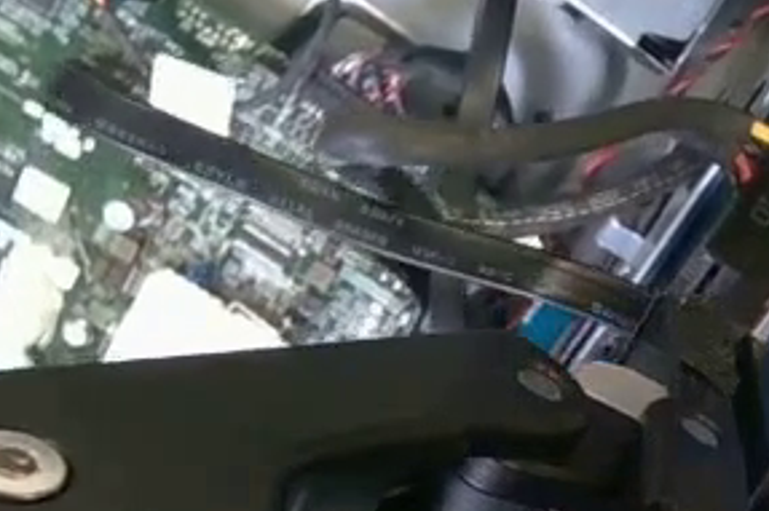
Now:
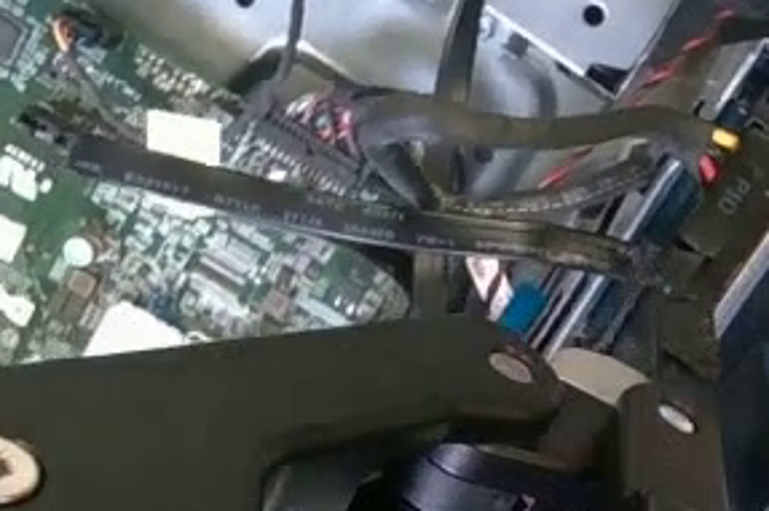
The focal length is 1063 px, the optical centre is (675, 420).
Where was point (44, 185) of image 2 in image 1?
[87, 145]
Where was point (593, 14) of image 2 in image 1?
out of view
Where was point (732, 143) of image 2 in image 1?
out of view
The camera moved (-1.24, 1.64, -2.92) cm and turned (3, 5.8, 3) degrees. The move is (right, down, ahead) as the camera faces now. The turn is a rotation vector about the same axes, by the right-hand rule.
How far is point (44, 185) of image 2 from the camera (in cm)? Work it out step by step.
Match in image 1: (87, 145)
Lens distortion: too large to triangulate
Depth by eye ≈ 31.0 cm
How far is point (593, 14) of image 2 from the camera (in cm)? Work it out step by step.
Match in image 1: out of view, so can't triangulate
Depth by eye ≈ 24.0 cm
